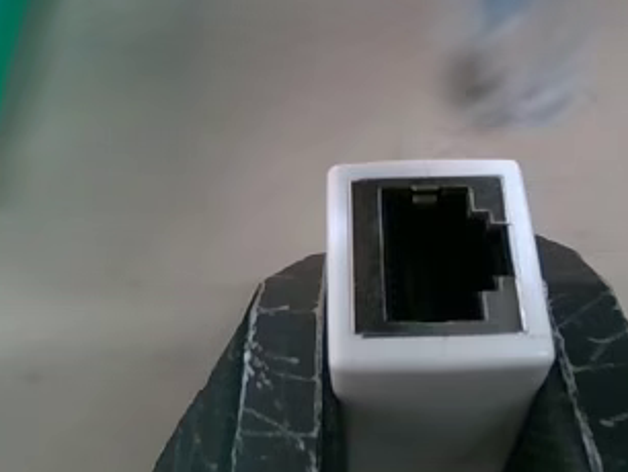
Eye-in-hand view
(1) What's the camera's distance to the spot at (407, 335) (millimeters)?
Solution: around 70 millimeters
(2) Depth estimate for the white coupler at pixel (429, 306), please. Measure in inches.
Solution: around 3.5 inches
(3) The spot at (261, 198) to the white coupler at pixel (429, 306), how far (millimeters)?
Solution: around 31 millimeters
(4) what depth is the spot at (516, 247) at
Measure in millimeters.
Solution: around 76 millimeters
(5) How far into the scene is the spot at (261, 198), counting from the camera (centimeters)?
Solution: around 10.8 centimeters
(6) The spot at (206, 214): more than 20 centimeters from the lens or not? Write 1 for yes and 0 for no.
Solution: 0
